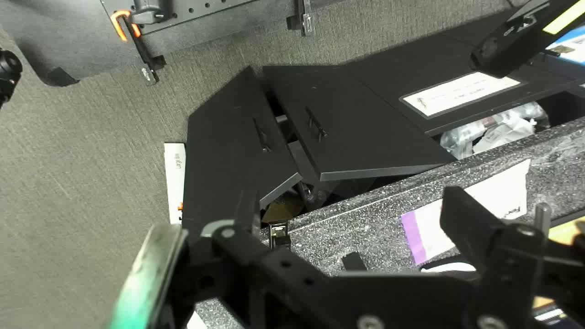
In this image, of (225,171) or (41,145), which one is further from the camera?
(41,145)

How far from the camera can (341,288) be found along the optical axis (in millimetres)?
83

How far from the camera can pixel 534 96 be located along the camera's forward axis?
0.85 metres

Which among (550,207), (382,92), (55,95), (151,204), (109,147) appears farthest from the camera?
(151,204)

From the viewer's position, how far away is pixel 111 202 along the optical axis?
1.48m

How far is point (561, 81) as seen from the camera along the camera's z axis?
2.840 ft

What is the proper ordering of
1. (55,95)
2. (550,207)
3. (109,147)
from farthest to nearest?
(109,147), (55,95), (550,207)

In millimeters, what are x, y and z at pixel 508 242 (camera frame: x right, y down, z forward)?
(72, 26, 112)

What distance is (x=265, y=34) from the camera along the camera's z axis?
4.085 feet

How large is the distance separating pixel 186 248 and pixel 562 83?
3.496 feet

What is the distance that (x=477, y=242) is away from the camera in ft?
0.44

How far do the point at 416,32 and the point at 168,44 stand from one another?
44.02 inches

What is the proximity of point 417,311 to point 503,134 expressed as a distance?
952mm

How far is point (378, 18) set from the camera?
50.88 inches

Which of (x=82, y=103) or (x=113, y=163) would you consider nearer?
(x=82, y=103)

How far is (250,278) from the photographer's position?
0.341ft

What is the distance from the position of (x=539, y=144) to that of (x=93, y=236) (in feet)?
5.62

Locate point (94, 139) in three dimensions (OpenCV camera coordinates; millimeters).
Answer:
(-780, -100, 1318)

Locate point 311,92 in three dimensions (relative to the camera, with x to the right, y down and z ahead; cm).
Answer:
(5.8, -23.0, 105.4)

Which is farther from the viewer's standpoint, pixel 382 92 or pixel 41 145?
pixel 41 145

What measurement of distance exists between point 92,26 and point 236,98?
59.1cm

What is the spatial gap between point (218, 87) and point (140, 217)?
2.394ft

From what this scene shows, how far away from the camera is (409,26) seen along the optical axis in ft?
4.37
